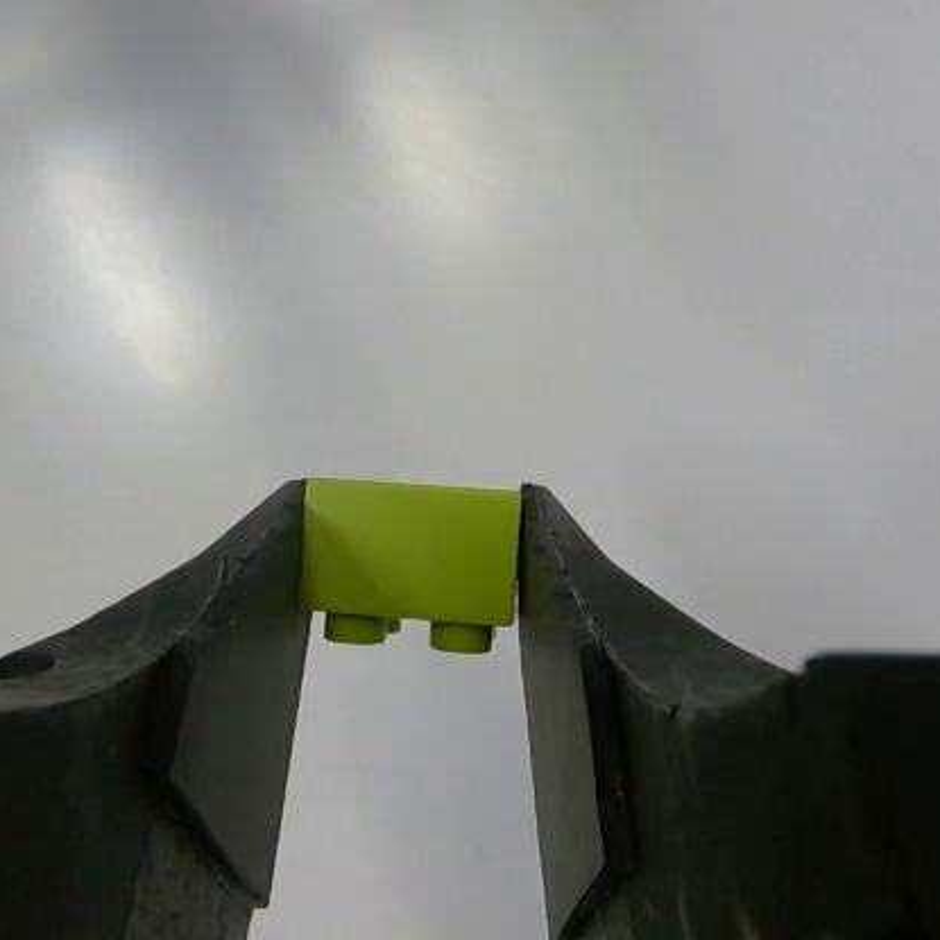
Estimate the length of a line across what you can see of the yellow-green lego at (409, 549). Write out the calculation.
Actual size ≈ 1.9 cm
Edges: (405, 616), (414, 485)
Apparent size = sqrt((414 - 405)^2 + (616 - 485)^2) = 131 px
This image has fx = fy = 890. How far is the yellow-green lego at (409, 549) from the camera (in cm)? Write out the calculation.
Distance from the camera = focal length * actual size / apparent size = 890 * 1.9 / 131 = 12.9 cm
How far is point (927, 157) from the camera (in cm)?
36.1
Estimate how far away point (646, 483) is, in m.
0.36
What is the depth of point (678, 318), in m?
0.36
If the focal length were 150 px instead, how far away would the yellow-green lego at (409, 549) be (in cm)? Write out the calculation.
Distance from the camera = focal length * actual size / apparent size = 150 * 1.9 / 131 = 2.2 cm
